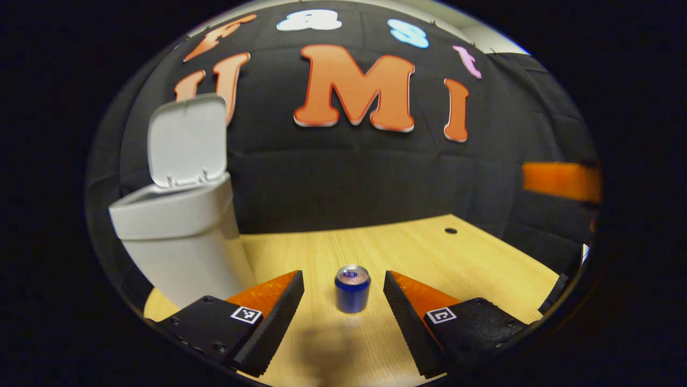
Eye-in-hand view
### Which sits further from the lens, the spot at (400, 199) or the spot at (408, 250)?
The spot at (400, 199).

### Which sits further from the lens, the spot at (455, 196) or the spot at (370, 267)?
The spot at (455, 196).

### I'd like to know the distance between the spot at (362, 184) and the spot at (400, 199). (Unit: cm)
17.3cm.

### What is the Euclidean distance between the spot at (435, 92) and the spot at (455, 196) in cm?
53.1cm.

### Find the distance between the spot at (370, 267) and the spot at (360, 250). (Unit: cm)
9.1cm.

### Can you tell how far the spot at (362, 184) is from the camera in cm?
57.0cm.

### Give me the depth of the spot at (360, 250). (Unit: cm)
53.4cm.

